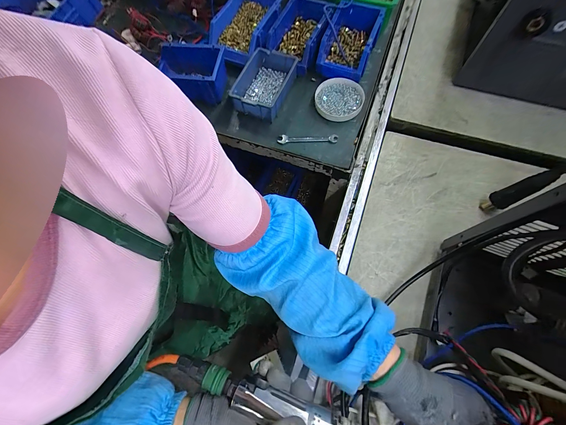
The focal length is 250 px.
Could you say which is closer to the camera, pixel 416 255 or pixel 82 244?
pixel 82 244

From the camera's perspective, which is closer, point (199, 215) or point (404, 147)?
point (199, 215)

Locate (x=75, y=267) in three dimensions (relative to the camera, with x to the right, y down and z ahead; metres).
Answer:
(-0.142, 0.038, 0.173)

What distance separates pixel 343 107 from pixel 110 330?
21.36 inches

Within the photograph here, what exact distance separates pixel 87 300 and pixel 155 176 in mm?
107

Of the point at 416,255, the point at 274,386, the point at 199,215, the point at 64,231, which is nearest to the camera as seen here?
the point at 64,231

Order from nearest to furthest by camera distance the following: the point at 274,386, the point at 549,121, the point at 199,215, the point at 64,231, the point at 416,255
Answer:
the point at 64,231
the point at 199,215
the point at 274,386
the point at 416,255
the point at 549,121

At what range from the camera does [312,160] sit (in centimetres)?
50.9

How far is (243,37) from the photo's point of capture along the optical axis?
0.571 meters

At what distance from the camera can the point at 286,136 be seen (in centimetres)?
52.6

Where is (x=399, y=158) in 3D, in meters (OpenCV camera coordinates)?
(0.243, -0.113, 0.524)

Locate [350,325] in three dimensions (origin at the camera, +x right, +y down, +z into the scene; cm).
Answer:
(7.2, 12.1, 27.0)

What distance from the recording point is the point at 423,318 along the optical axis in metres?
0.419

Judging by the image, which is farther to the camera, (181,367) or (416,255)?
(416,255)

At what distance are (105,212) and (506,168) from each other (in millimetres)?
649

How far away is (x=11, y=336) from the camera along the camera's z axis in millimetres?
142

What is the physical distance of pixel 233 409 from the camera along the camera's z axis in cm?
25.5

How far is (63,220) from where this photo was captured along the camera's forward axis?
0.506ft

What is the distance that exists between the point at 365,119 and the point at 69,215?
544 mm

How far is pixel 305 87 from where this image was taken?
1.858ft

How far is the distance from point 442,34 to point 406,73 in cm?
16.4

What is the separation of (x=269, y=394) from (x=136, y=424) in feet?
0.425

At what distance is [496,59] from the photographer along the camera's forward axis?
0.493 metres
